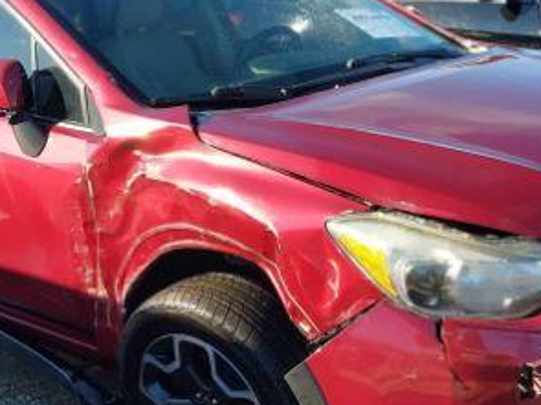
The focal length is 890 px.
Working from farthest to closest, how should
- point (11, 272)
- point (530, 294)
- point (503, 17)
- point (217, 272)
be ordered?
1. point (503, 17)
2. point (11, 272)
3. point (217, 272)
4. point (530, 294)

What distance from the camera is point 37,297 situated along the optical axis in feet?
10.4

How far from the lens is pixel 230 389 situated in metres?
2.49

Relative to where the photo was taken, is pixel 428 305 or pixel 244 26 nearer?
pixel 428 305

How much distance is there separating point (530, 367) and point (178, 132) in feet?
3.82

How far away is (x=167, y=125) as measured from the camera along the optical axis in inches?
101

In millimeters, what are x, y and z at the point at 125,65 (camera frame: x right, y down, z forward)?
(-458, -432, 2867)

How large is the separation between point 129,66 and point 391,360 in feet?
4.44

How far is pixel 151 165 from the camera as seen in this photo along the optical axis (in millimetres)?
2582

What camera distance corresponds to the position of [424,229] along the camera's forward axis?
2.06 m

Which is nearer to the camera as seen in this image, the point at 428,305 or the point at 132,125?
the point at 428,305

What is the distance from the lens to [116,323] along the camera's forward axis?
283 cm

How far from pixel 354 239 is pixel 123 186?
33.5 inches

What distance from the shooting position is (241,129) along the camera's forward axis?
247 cm

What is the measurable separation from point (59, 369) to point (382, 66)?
1534 mm

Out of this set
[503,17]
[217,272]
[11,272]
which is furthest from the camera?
[503,17]

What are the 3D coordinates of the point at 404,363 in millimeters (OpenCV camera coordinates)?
(310, 373, 2030)

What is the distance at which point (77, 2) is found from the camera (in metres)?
3.09

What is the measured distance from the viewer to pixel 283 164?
230 centimetres

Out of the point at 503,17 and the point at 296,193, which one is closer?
the point at 296,193

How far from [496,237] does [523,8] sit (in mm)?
4394

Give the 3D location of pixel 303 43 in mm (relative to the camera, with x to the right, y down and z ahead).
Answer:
(118, -562, 3202)

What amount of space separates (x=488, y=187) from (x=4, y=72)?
5.11 feet
